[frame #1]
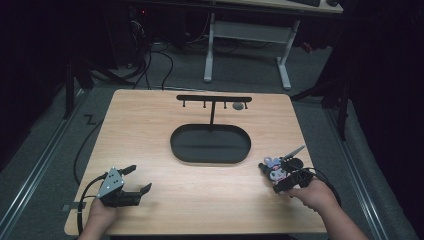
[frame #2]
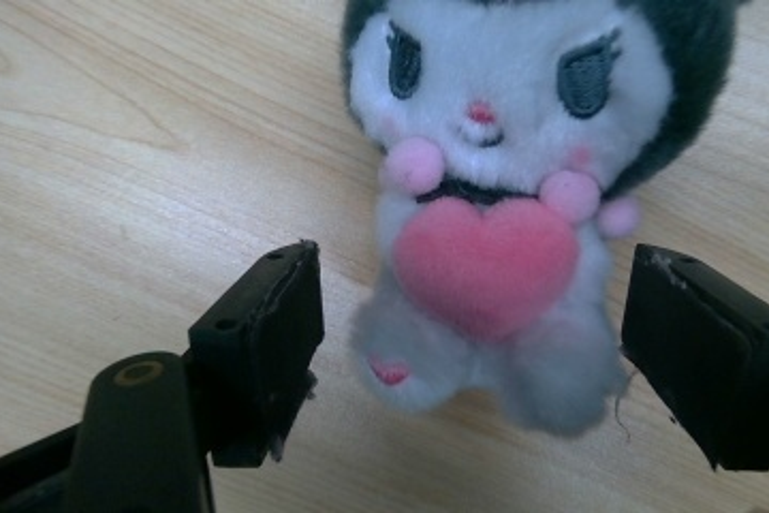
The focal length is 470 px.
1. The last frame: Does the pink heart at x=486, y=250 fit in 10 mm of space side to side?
no
